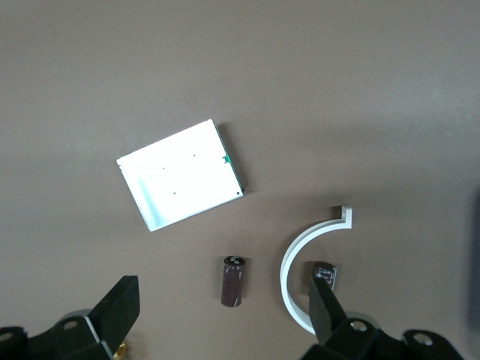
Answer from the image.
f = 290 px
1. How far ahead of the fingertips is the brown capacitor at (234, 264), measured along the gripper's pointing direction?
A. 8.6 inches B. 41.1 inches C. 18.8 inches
A
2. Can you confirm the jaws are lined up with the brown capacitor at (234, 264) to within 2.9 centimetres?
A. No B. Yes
A
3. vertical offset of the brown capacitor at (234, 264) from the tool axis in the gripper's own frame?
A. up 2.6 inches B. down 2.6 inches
B
